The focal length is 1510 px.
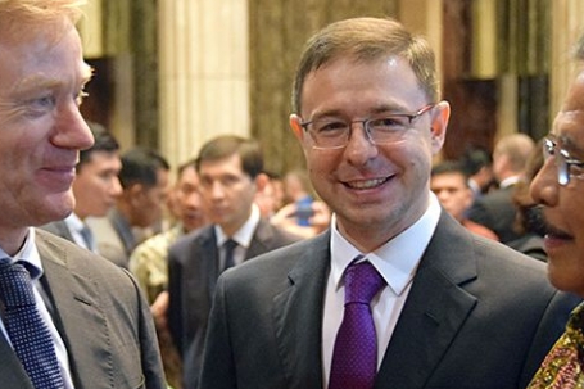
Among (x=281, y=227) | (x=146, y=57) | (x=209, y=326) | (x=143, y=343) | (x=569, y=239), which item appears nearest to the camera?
(x=569, y=239)

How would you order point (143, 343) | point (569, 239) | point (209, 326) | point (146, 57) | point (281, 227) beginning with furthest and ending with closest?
point (146, 57)
point (281, 227)
point (209, 326)
point (143, 343)
point (569, 239)

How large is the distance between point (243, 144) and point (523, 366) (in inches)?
197

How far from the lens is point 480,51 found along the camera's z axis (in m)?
16.2

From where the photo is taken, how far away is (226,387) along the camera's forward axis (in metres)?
3.19

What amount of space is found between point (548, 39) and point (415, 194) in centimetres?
1271

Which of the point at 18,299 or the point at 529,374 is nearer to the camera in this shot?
the point at 18,299

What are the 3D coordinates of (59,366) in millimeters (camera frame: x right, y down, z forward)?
(-379, 281, 2460)

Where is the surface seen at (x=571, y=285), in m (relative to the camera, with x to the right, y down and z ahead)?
(0.39, 0.13, 2.10)

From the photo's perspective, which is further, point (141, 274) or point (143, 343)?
point (141, 274)

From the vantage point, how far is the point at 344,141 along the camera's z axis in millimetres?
3130

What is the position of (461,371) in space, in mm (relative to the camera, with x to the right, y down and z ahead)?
(337, 352, 2995)

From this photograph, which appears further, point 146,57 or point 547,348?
point 146,57

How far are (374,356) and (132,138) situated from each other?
36.7 feet

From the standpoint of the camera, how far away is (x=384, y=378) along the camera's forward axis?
2.98 meters

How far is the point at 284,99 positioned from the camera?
15037 mm

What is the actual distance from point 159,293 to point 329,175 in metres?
5.16

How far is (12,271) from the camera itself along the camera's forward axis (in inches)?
95.4

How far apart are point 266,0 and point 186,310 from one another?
27.1ft

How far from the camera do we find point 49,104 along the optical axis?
7.92 ft

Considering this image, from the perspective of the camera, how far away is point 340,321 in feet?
10.2

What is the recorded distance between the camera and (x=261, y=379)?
10.2 feet

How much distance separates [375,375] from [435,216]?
1.31 ft
